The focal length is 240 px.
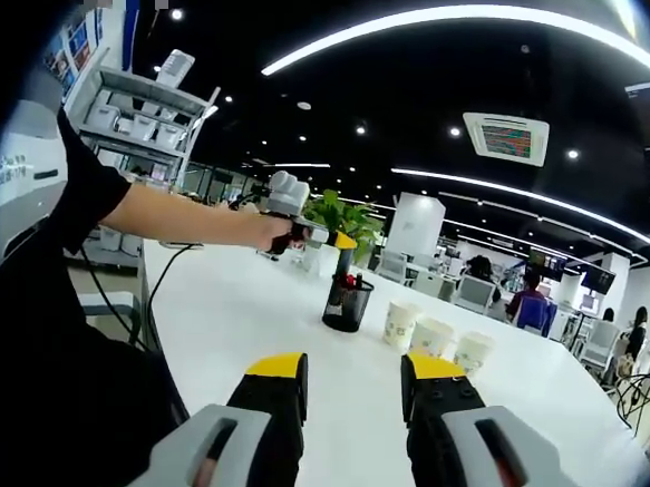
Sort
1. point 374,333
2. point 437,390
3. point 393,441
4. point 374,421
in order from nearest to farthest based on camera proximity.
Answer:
point 437,390 → point 393,441 → point 374,421 → point 374,333

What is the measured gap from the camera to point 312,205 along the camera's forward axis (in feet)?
2.935

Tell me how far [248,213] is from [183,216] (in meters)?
0.118

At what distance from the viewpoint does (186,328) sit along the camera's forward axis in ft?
0.913

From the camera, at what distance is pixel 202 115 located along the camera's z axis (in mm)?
1821

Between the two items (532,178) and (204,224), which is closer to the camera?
(204,224)

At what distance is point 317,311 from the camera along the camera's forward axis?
1.724 feet

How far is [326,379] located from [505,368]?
0.444 meters

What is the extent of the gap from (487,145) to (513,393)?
2.922 m

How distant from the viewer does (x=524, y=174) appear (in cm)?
266.4

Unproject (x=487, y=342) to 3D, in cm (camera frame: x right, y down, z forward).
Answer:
(27.1, 16.8, 30.0)

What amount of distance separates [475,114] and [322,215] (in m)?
2.145

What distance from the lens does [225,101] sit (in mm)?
3547

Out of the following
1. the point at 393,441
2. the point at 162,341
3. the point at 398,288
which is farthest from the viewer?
the point at 398,288

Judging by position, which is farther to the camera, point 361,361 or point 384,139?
point 384,139

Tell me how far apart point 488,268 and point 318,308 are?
277.0 centimetres

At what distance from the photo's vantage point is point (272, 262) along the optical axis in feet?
3.004

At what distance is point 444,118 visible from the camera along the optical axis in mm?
2488

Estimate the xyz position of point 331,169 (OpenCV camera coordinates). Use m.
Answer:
(0.136, -1.679, 5.175)

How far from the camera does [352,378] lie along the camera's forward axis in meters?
0.285

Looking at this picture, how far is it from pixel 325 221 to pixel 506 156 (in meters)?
2.810

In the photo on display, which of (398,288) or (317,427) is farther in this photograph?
(398,288)

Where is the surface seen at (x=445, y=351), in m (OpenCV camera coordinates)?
(0.267, 0.245, 0.438)
